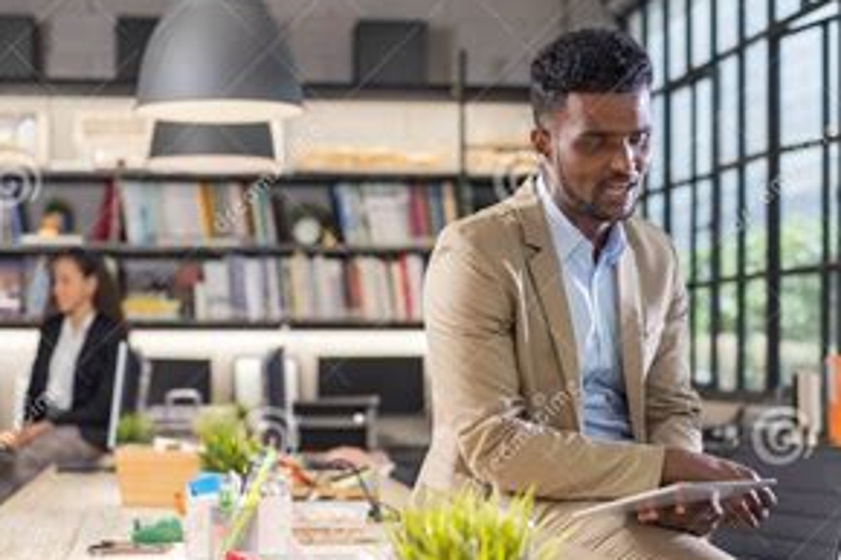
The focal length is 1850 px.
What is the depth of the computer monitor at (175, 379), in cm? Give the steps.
Opposite edges: (147, 382), (212, 382)
Actual size ≈ 33.0 cm
Size in pixels = 212 - 147 = 65 px
Depth = focal length * actual size / size in pixels = 1850 * 33.0 / 65 = 939.2 cm
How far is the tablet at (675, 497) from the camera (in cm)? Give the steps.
Opposite edges: (580, 510), (770, 489)
Actual size ≈ 24.5 cm
Size in pixels = sqrt((770 - 580)^2 + (510 - 489)^2) = 191 px
Depth = focal length * actual size / size in pixels = 1850 * 24.5 / 191 = 237.3 cm
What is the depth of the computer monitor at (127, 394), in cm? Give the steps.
Opposite edges: (125, 339), (112, 448)
Actual size ≈ 39.3 cm
Size in pixels = sqrt((125 - 112)^2 + (448 - 339)^2) = 110 px
Depth = focal length * actual size / size in pixels = 1850 * 39.3 / 110 = 661.0 cm
